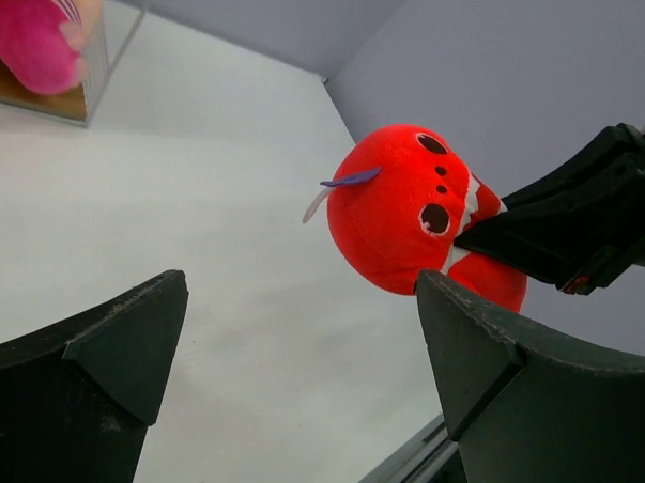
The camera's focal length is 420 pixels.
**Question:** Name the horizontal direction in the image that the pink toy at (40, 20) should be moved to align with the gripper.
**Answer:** Right

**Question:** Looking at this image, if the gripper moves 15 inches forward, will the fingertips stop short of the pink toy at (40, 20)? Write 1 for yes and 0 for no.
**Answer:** 0

